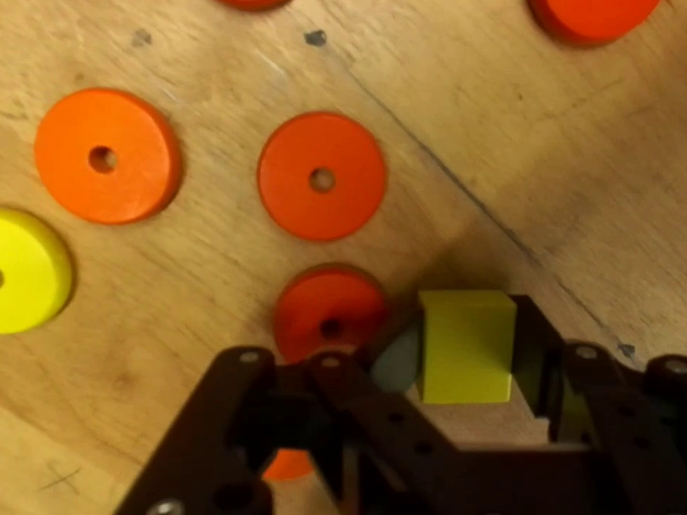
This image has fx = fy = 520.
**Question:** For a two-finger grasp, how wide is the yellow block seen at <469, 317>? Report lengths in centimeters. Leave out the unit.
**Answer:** 2.6

